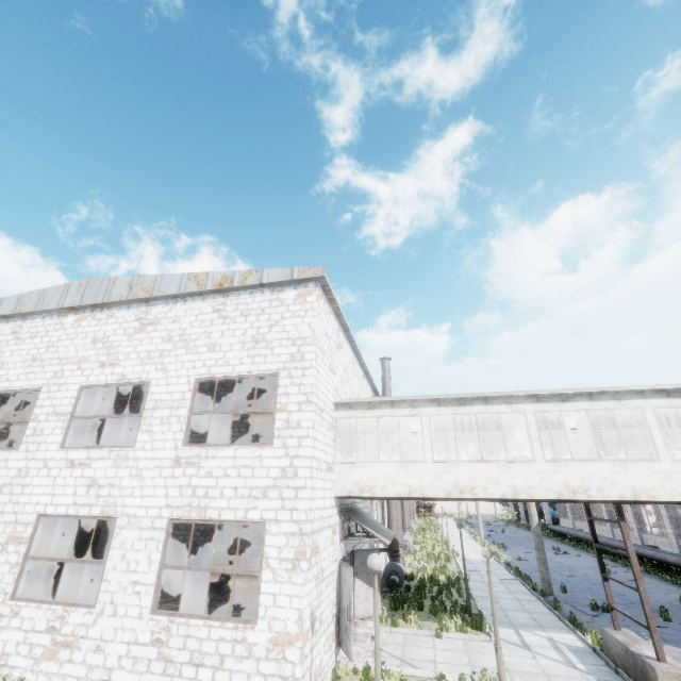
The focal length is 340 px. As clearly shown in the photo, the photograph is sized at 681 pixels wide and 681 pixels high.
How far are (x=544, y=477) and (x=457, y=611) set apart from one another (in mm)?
8983

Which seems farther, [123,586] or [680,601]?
[680,601]

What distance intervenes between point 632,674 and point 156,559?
13052mm

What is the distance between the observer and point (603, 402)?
34.1ft

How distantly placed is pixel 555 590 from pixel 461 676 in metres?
12.8

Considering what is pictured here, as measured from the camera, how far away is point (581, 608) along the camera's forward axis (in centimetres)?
1511

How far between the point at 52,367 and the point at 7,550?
18.9 ft

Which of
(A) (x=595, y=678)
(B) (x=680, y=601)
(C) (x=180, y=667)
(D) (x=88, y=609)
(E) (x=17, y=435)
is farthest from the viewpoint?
(E) (x=17, y=435)

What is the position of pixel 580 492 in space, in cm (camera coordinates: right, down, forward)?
(678, 429, 962)

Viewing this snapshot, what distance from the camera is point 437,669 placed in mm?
9758

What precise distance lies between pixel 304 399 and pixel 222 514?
3654mm

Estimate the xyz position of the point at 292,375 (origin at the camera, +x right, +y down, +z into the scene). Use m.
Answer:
(-1.45, 1.03, 10.17)

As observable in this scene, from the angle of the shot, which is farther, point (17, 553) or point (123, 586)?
point (17, 553)

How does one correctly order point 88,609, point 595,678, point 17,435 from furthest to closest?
point 17,435
point 595,678
point 88,609

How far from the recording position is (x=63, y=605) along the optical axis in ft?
29.5

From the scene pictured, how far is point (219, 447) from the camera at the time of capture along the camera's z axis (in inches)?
384

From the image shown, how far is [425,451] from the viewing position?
10.9 metres

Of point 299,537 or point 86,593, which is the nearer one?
point 299,537

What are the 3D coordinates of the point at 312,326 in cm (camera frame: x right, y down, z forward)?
(-89, -45, 1070)

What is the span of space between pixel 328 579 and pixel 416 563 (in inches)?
639

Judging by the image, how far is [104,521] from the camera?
63.7 feet

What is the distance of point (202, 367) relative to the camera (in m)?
11.0

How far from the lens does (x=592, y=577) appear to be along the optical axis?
68.7ft
